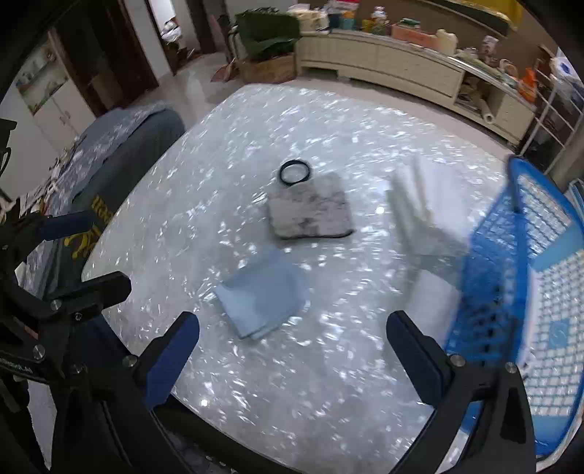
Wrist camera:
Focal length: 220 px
Width-wise, the folded light blue cloth at pixel (260,291) comes in at 92 millimeters.
The span of the folded grey cloth at pixel (309,208) from edge to edge is 91 millimeters.
Looking through the camera, the white folded cloth at pixel (426,208) is about 200 millimeters away.
